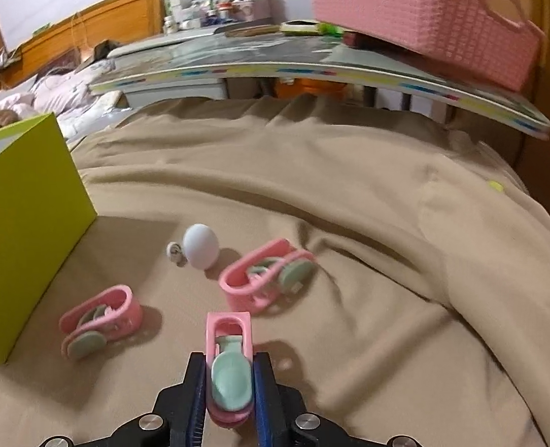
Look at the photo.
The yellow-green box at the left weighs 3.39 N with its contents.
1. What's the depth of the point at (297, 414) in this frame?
Around 8 cm.
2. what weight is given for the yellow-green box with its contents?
3.39 N
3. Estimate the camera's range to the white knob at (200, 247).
Around 17 cm.
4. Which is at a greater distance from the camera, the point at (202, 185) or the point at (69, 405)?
The point at (202, 185).
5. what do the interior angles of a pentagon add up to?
The interior angles of a pentagon add up to 540 degrees.
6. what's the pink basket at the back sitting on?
a table
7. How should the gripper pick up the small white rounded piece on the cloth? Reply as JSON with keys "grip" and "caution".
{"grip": "close slowly around the rounded part from both sides", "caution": "smooth and rounded, may roll or slip"}
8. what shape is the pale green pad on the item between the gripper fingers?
an elongated oval
